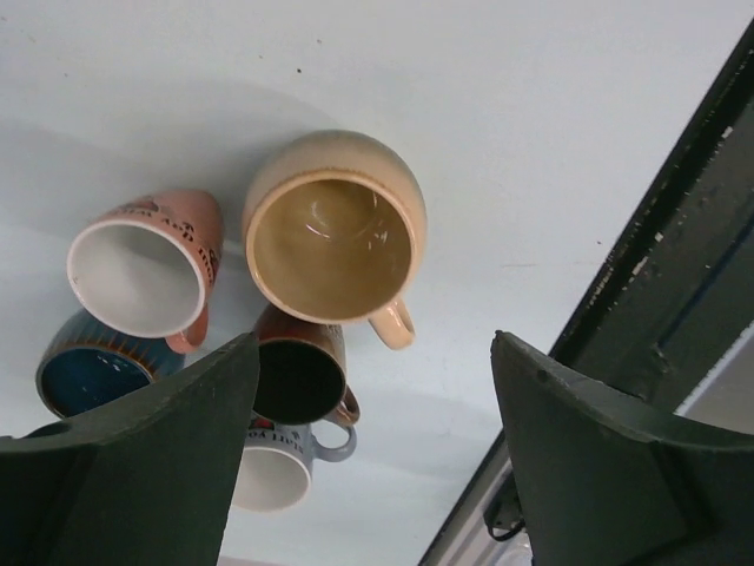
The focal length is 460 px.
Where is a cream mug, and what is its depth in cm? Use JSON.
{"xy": [333, 236], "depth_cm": 31.1}
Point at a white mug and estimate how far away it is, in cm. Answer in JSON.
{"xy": [273, 482], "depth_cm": 32.8}
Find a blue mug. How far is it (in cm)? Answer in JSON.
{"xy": [92, 364], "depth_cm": 33.6}
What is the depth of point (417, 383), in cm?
38.8
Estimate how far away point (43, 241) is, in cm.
31.2
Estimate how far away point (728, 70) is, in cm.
28.0
